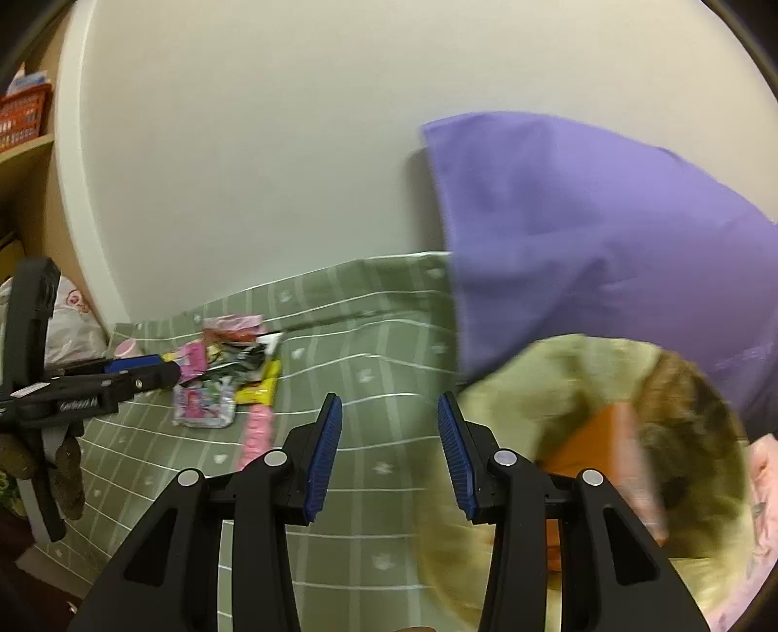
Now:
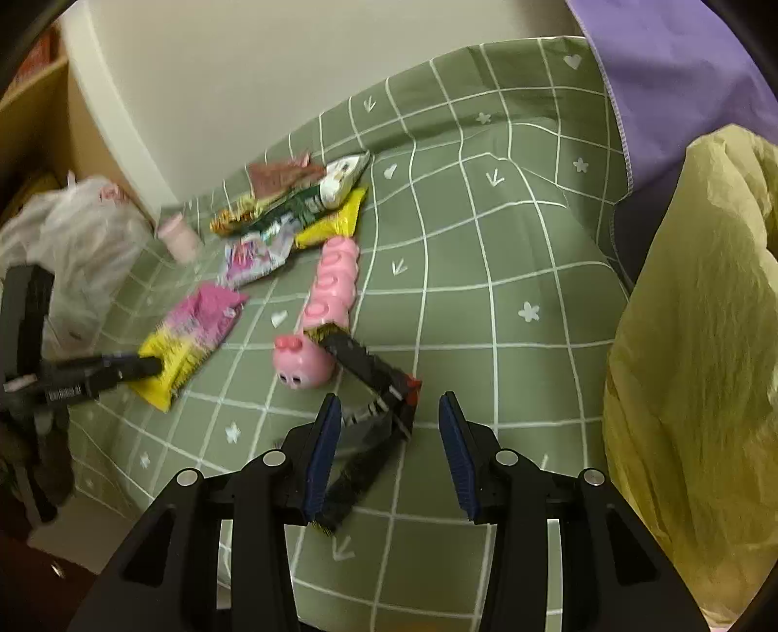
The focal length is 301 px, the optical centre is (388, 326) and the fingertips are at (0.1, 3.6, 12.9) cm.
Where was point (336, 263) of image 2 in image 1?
[258, 428]
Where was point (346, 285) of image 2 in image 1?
[265, 444]
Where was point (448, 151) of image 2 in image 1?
[341, 339]
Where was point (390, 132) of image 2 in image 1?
[300, 320]
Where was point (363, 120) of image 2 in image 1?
[280, 308]
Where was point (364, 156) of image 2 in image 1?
[280, 334]
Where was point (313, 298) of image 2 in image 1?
[244, 451]
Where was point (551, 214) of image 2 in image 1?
[403, 403]
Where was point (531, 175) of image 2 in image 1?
[397, 365]
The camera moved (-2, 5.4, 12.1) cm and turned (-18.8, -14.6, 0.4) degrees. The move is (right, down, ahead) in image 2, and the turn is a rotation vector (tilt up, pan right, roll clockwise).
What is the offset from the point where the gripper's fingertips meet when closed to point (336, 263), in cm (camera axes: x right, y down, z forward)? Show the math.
Match in image 1: (258, 428)
Lens distortion: too large to triangulate
Estimated depth ≈ 21.8 cm
Right of the camera ≈ -3.9 cm
Down from the camera ≈ -4.7 cm
From the fingertips = (right, down, depth) − fingertips = (-3.9, -4.7, 21.8) − (0.1, 3.6, 12.9) = (-4.0, -8.3, 8.9) cm
Between the fingers? no
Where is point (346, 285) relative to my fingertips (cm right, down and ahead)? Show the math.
Match in image 1: (265, 444)
Lens distortion: too large to triangulate
Estimated depth ≈ 20.9 cm
Right of the camera = (x − centre x) × depth ÷ focal length = (346 − 388) × 20.9 ÷ 301 = -2.9 cm
Down from the camera = (y − centre y) × depth ÷ focal length = (285 − 326) × 20.9 ÷ 301 = -2.8 cm
From the fingertips = (right, down, depth) − fingertips = (-2.9, -2.8, 20.9) − (0.1, 3.6, 12.9) = (-3.0, -6.4, 8.0) cm
Between the fingers? no
